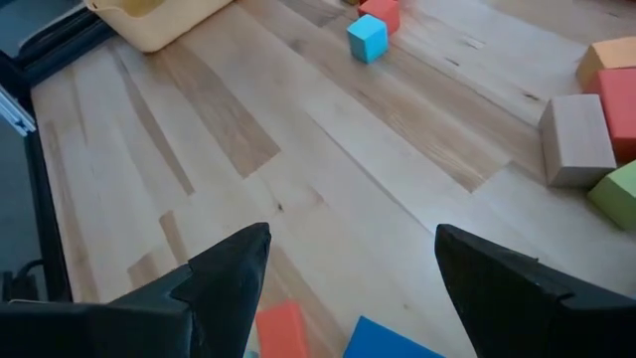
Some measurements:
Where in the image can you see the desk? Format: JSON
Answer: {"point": [328, 149]}
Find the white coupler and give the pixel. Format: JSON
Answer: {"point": null}
